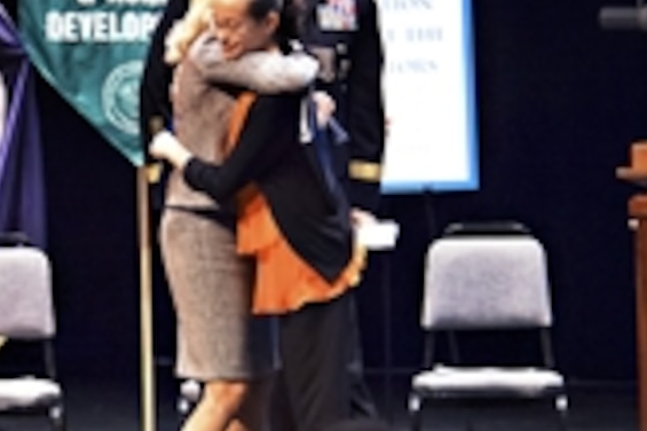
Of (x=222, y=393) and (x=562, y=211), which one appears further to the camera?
(x=562, y=211)

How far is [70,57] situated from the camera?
15.4 metres

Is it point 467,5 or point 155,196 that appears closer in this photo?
point 155,196

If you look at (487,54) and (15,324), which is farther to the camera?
(487,54)

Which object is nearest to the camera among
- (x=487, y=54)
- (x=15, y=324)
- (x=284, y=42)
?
(x=284, y=42)

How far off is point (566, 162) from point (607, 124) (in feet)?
0.81

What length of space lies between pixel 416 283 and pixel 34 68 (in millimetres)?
2265

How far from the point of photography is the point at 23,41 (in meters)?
15.8

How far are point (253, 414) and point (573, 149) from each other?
7.08 meters

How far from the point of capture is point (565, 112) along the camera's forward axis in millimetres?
19342

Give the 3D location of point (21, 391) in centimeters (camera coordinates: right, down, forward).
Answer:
(-86, 50, 1387)

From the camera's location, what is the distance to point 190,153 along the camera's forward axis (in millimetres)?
12186

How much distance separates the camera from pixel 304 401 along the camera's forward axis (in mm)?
12646

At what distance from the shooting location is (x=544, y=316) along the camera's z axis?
1404 cm

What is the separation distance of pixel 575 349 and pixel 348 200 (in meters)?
6.27

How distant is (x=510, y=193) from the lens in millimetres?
19458

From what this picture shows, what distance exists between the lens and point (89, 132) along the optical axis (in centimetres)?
1985

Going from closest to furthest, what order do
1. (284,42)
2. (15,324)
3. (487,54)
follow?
(284,42), (15,324), (487,54)

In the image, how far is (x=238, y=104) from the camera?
12094 mm

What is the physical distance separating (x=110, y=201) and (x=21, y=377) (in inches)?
33.2

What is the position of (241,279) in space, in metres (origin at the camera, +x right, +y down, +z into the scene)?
(-0.21, 0.16, 12.31)

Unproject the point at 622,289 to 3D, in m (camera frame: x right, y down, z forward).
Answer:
(1.19, 0.29, 19.44)

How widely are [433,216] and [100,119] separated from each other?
4297mm
